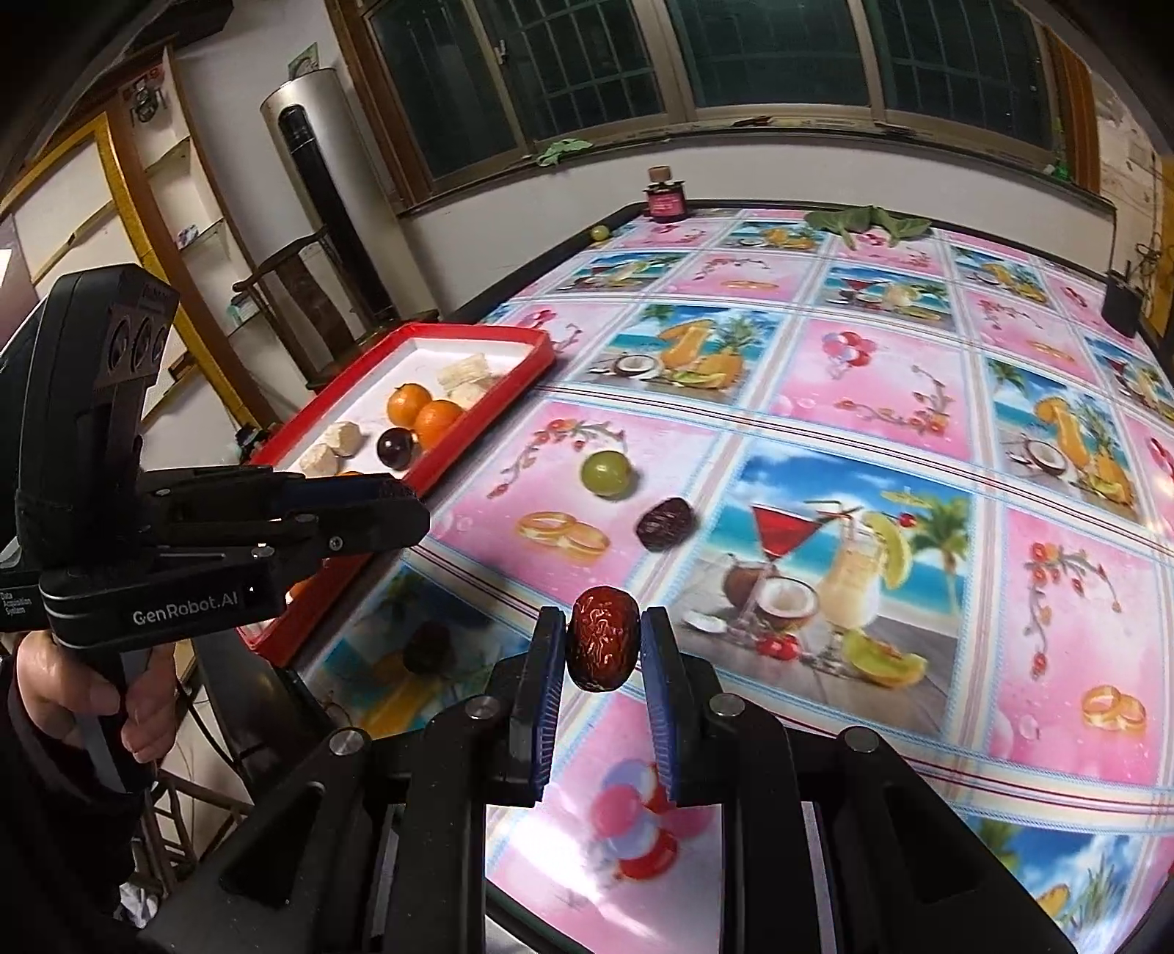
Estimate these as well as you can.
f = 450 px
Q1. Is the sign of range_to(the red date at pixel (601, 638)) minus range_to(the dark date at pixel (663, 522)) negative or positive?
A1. negative

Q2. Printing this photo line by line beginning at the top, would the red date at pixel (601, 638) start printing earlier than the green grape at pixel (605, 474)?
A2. no

